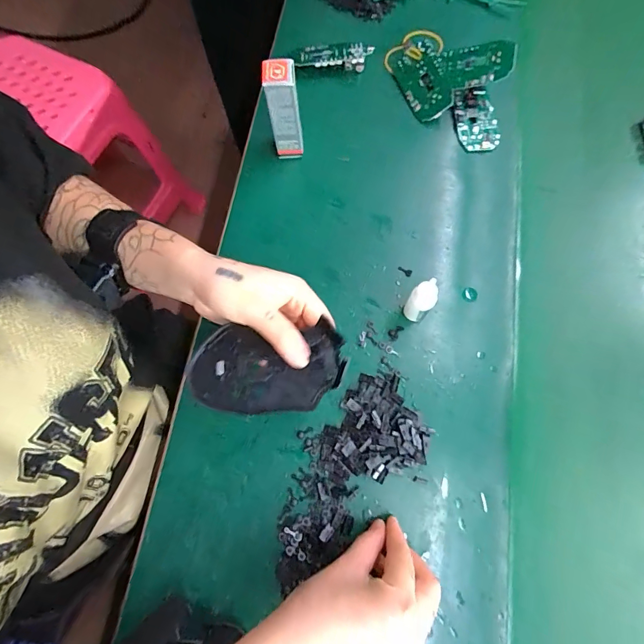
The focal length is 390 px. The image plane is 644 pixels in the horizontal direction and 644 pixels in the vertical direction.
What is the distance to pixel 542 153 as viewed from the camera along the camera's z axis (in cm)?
50.5

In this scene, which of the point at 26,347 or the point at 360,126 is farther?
the point at 360,126

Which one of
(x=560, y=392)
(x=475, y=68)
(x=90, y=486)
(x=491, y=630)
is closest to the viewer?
(x=491, y=630)

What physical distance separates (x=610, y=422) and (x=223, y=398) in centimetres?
35.3

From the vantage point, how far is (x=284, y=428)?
0.346 m

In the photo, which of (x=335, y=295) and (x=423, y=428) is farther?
(x=335, y=295)

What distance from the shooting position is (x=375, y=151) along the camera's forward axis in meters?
0.436

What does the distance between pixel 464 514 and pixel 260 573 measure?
6.84 inches

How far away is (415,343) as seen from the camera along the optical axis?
36.8 centimetres

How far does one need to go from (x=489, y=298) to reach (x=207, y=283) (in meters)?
0.263

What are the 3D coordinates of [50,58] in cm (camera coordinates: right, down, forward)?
(-56.0, -54.4, 80.1)

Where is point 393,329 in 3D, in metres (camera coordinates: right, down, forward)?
(0.068, 0.007, 0.369)

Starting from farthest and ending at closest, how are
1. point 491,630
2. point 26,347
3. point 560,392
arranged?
point 560,392, point 491,630, point 26,347

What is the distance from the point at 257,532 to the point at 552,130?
0.578m

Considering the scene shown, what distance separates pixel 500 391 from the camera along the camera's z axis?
356 millimetres

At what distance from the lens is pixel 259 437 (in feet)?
1.130

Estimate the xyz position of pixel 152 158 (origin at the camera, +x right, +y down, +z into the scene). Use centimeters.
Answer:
(-42.6, -41.1, 97.5)

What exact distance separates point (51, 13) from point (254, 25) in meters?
1.321

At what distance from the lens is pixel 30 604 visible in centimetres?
35.9

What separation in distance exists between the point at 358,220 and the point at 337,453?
0.772 feet

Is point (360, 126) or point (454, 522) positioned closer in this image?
point (454, 522)

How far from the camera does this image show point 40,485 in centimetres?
24.4

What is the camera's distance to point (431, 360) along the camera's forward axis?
363 mm
